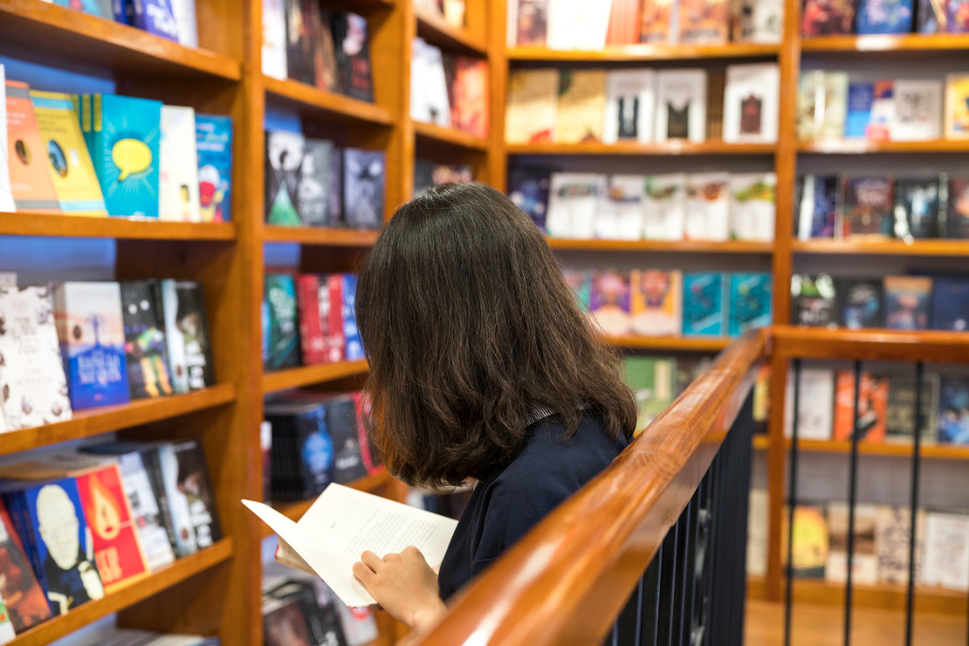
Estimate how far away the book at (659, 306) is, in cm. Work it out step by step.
Endpoints: (655, 269), (655, 335)
Real size ≈ 22.5 cm
Apparent size = 335 − 269 = 66 px
Focal length ≈ 1320 px
Distance = focal length × real size ÷ apparent size = 1320 × 22.5 ÷ 66 = 450.0 cm
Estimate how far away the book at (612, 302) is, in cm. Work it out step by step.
Endpoints: (611, 270), (611, 335)
Real size ≈ 22.4 cm
Apparent size = 335 − 270 = 65 px
Distance = focal length × real size ÷ apparent size = 1320 × 22.4 ÷ 65 = 454.9 cm
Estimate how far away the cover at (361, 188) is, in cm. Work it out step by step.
Endpoints: (363, 150), (363, 228)
Real size ≈ 19.8 cm
Apparent size = 228 − 150 = 78 px
Distance = focal length × real size ÷ apparent size = 1320 × 19.8 ÷ 78 = 335.1 cm
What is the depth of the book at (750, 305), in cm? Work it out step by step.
Endpoints: (738, 272), (737, 337)
Real size ≈ 21.6 cm
Apparent size = √((738 − 737)² + (337 − 272)²) = 65 px
Distance = focal length × real size ÷ apparent size = 1320 × 21.6 ÷ 65 = 438.6 cm
